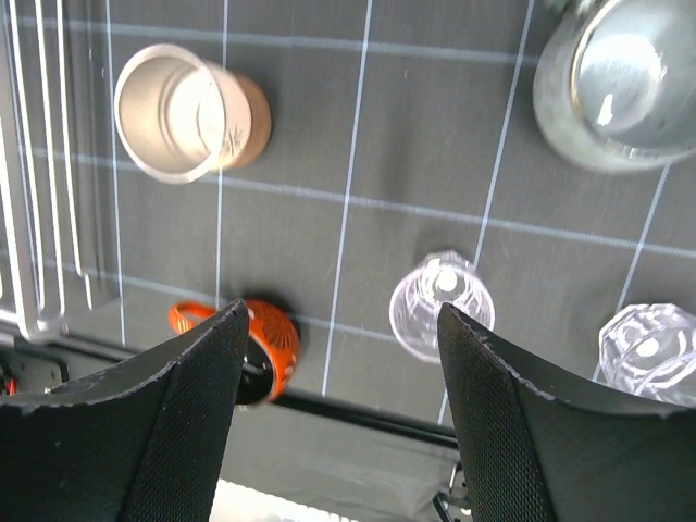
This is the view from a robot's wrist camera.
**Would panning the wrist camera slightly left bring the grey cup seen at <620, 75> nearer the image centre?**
no

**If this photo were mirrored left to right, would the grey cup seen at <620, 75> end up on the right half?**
no

